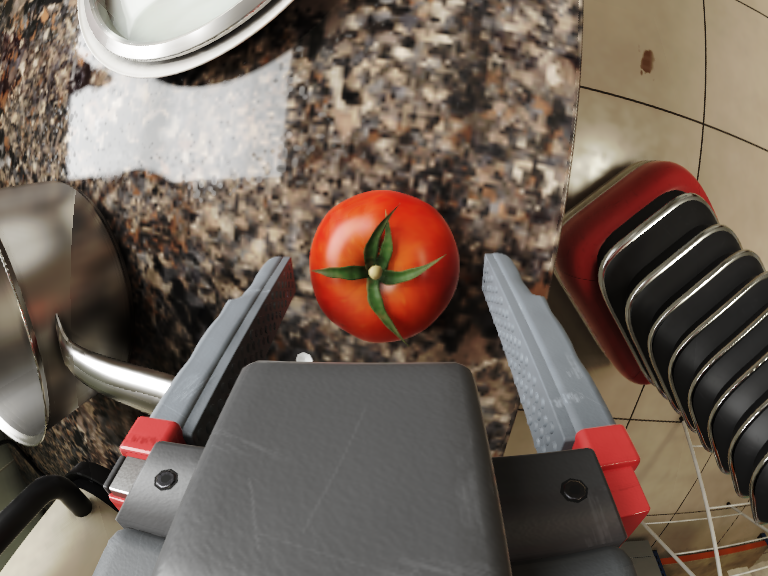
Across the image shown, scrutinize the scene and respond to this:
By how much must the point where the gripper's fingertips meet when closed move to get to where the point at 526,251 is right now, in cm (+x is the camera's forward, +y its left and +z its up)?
(1.8, -6.8, 1.1)

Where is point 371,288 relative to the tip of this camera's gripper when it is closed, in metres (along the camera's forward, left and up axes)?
(-0.016, 0.006, -0.007)

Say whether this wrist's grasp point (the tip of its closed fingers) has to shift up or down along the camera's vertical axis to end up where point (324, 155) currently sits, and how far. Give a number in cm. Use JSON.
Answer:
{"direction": "up", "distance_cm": 5.9}

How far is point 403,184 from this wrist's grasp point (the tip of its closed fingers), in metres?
0.048

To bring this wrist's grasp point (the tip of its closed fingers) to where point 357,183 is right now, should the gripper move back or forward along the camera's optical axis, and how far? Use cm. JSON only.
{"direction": "forward", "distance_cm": 2.3}

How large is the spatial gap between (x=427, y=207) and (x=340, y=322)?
0.059m

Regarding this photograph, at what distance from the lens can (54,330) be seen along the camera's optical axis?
165 millimetres

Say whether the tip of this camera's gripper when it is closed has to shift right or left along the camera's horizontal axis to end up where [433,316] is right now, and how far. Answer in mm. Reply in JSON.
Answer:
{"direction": "right", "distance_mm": 19}

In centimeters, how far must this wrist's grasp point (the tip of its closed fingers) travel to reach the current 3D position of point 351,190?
5.1

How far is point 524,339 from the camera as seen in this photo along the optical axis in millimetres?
108

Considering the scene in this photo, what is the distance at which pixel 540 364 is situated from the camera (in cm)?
9.7

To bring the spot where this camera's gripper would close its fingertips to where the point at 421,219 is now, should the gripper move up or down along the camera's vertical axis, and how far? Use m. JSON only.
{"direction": "up", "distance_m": 0.020}

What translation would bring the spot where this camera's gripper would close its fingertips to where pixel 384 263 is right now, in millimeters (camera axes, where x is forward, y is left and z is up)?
(-17, 1, 3)

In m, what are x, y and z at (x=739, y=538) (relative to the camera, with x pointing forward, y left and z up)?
(1.235, -1.933, -1.362)

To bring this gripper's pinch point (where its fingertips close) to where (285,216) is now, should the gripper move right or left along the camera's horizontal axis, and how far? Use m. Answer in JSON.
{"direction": "left", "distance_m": 0.053}

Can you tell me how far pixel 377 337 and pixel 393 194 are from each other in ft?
0.191

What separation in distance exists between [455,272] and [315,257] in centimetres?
5.7

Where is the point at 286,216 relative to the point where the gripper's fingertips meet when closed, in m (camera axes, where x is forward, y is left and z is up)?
(0.033, 0.052, 0.031)

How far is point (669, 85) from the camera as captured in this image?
2.779 feet

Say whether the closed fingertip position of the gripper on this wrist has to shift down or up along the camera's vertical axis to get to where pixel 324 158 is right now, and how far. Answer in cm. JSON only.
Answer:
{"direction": "up", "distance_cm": 5.8}
